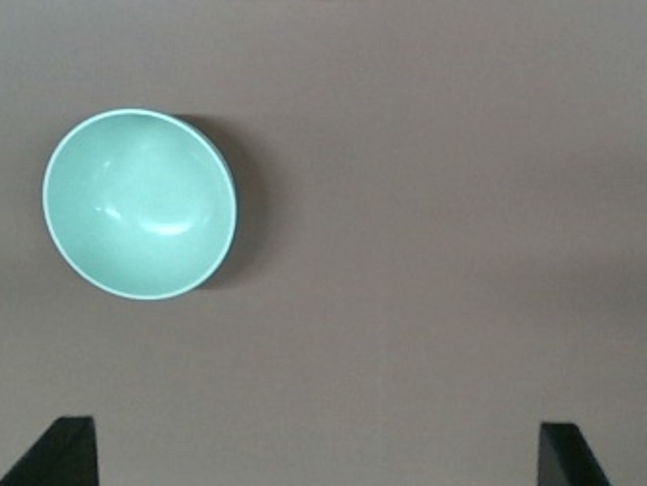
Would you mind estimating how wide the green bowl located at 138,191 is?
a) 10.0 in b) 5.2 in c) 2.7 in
b
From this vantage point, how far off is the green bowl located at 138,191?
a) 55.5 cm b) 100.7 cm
a
